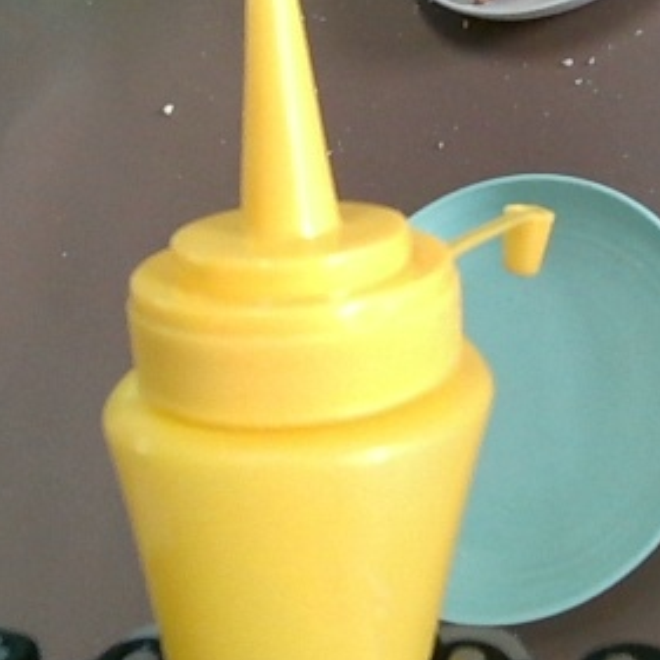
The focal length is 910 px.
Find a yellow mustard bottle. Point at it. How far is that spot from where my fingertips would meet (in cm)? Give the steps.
Where the fingertips would meet: pixel (350, 593), depth ~ 16.4 cm
Yellow mustard bottle: pixel (297, 416), depth ~ 8.4 cm
Ahead = object depth - fingertip depth = 8.4 - 16.4 = -8.0 cm
Right of the fingertips ~ 0.0 cm
Down from the fingertips ~ -4.6 cm
Total distance = sqrt(ahead**2 + right**2 + down**2) = sqrt((-8.0)**2 + 0.0**2 + (-4.6)**2) = 9.2 cm
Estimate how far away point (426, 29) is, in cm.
53.7
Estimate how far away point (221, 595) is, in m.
0.088
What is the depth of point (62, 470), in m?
0.543
